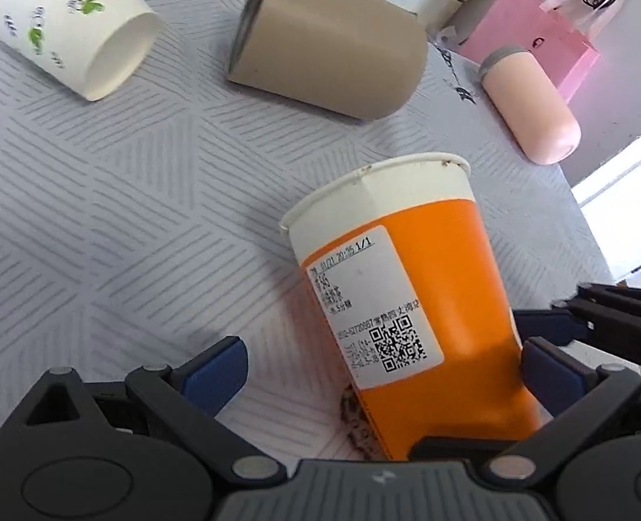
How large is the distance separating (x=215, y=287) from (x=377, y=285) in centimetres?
7.4

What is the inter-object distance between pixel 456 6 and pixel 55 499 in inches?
53.51

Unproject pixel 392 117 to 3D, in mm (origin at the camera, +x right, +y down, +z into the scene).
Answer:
(50, -101, 295)

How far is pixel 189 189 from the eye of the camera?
197 millimetres

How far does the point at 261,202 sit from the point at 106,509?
0.17 meters

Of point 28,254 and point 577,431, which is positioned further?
point 28,254

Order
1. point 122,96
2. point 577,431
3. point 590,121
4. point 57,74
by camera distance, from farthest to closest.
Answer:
1. point 590,121
2. point 122,96
3. point 57,74
4. point 577,431

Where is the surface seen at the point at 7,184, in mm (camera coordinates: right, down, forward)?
(-139, -30, 153)

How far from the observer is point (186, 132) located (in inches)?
8.22

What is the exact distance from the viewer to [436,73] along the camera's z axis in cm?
36.5

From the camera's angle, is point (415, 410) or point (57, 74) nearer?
point (415, 410)

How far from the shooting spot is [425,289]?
0.14 meters

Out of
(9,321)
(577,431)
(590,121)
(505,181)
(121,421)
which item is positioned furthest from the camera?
(590,121)

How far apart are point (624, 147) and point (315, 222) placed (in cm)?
86.4

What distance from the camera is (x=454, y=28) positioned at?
3.619 feet

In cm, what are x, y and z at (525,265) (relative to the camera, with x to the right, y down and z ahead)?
(14.7, 0.5, 29.2)

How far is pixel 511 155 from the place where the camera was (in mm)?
361

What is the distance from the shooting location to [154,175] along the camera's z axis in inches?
7.51

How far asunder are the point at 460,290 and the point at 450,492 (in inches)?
3.69

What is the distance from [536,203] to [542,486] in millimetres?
336

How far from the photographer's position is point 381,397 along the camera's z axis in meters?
0.15

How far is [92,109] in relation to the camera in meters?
0.19

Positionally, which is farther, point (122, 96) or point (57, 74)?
point (122, 96)
